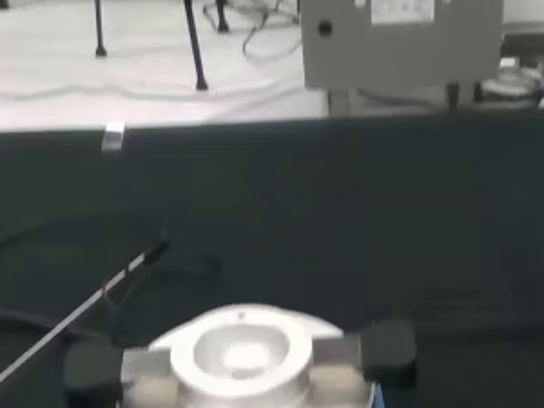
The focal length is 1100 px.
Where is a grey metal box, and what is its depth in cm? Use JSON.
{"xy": [401, 4], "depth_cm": 228.1}
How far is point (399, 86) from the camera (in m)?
2.389
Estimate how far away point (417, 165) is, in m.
0.985
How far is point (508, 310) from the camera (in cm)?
81.8
